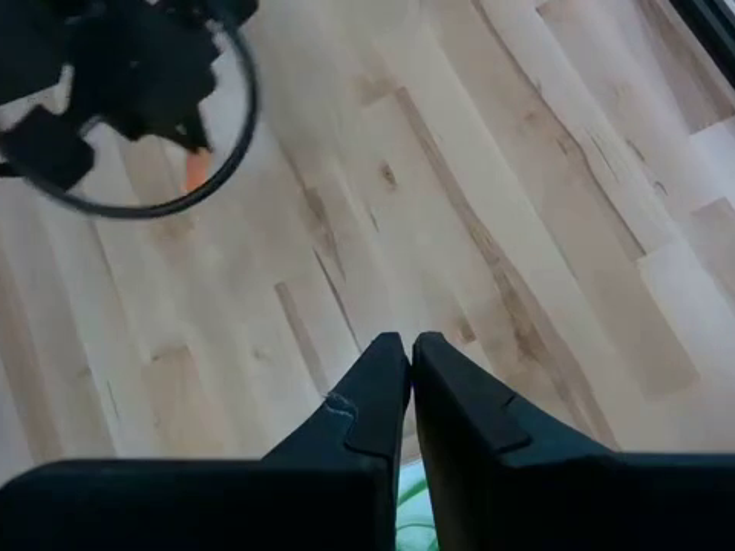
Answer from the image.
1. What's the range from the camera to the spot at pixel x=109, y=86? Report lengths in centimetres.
28 centimetres
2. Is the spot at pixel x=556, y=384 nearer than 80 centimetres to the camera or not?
yes
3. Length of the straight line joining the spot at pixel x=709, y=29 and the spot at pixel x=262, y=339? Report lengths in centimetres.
44 centimetres
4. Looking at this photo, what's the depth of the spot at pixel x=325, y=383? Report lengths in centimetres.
40 centimetres
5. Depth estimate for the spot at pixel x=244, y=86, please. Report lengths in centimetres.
46 centimetres
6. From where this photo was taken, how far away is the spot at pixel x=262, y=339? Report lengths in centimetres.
41 centimetres
